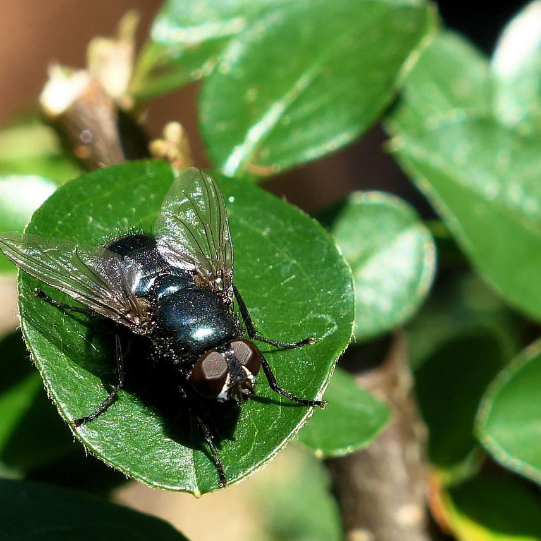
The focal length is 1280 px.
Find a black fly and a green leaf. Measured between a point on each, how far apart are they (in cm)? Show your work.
Black fly: at (164, 295), depth ≈ 6.4 cm
Green leaf: at (150, 398), depth ≈ 5.3 cm
Gap across the image ≈ 0.5 cm
Depth gap = 6.4 − 5.3 = 1.1 cm
Total distance = √(gap across the image² + depth gap²) = √(0.5² + 1.1²) = 1.2 cm
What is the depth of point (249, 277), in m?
0.053
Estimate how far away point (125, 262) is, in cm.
6.3
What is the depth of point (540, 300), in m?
0.068
